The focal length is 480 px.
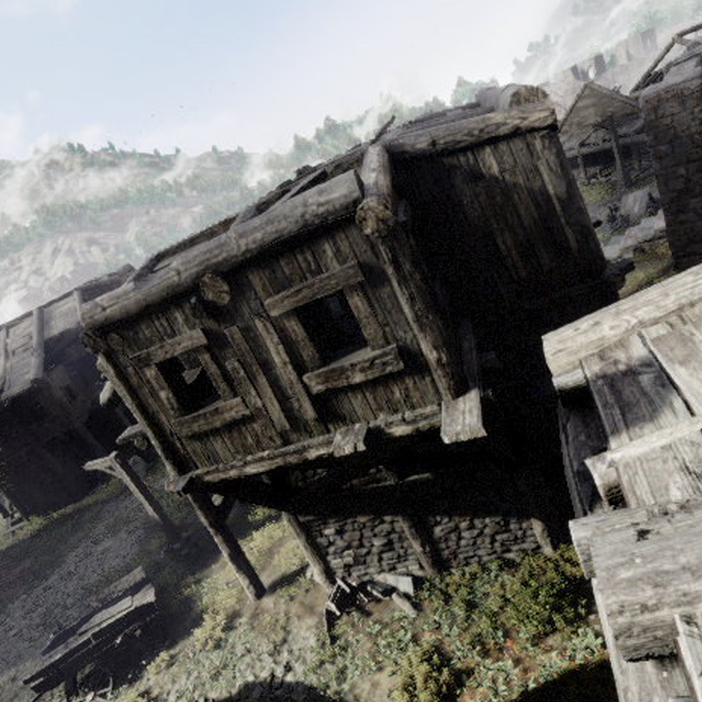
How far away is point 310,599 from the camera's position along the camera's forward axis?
37.5 ft

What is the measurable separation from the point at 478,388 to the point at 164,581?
42.7 feet

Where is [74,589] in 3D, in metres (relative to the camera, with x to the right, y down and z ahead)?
(-10.02, 8.61, 17.19)

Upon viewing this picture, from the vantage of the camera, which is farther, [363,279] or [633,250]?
[633,250]

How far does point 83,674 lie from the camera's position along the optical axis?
12.6 metres

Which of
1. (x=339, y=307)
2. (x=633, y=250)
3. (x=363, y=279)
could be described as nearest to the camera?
(x=363, y=279)

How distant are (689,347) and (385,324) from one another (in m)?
3.49

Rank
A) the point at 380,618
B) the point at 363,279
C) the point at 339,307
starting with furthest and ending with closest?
the point at 339,307 > the point at 380,618 > the point at 363,279

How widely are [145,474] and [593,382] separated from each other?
24868 millimetres

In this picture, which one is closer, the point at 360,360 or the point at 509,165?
the point at 360,360

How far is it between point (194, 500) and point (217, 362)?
5.68 meters

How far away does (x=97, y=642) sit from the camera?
1181 cm

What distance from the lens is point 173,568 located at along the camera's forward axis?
15.0 metres

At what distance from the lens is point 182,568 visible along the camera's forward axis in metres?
15.0

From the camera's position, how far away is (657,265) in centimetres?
2121

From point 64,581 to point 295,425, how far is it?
55.7ft

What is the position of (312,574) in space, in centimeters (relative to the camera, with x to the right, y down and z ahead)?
(-99, 558, 1212)

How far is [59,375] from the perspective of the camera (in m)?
25.6

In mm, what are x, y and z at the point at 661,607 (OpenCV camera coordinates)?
(1022, 845, 1645)

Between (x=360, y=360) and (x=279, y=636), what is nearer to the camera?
(x=360, y=360)

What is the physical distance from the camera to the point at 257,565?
539 inches

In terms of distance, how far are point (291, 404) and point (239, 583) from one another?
886 cm

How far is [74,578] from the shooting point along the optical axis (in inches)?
706
